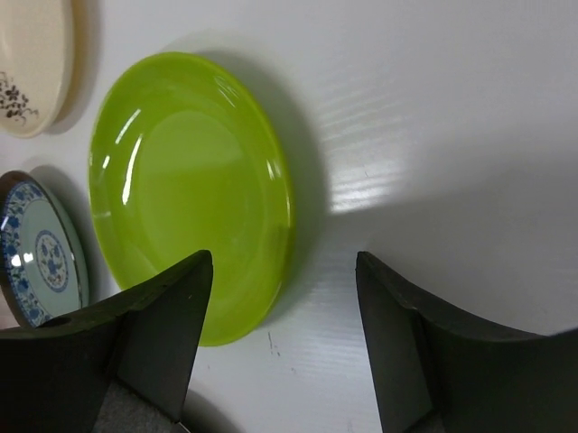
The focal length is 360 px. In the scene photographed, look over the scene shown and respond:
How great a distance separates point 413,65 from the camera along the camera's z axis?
0.13m

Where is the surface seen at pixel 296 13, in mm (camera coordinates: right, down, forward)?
(0, -83, 146)

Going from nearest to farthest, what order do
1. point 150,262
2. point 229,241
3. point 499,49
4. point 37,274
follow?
point 499,49, point 229,241, point 150,262, point 37,274

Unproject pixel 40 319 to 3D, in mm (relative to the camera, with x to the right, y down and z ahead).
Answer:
(-230, 95, 314)

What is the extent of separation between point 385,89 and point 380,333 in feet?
0.28

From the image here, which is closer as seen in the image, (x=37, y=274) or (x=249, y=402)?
(x=249, y=402)

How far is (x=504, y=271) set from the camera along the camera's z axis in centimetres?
12.1

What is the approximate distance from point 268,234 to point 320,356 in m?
0.06

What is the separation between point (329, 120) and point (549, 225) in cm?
8.6

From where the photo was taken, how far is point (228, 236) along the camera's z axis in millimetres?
181

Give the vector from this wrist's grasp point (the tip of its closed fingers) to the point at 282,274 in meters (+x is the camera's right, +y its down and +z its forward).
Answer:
(-0.001, 0.007, 0.006)

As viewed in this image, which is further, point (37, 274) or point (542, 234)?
point (37, 274)

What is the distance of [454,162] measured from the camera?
0.12 metres

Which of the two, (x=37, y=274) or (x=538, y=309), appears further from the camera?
(x=37, y=274)

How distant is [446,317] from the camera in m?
0.08

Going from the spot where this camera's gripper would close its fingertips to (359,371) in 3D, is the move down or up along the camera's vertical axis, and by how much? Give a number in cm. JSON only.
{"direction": "down", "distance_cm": 5.1}

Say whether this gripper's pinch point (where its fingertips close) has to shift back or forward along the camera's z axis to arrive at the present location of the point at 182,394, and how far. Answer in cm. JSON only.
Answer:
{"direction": "back", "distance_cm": 3.8}

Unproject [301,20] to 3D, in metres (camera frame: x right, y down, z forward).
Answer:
(0.002, -0.080, 0.145)

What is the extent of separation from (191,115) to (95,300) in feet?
0.59

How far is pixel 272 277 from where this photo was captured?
0.16 metres

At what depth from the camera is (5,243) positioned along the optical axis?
0.32 m

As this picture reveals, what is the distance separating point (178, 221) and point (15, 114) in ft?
0.62

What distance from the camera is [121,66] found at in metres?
0.21

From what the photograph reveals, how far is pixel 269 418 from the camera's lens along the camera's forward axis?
0.630ft

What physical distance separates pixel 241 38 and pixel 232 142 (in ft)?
0.15

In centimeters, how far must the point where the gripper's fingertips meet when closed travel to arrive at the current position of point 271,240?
1.7

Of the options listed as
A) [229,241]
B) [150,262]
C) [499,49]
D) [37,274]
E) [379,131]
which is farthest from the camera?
[37,274]
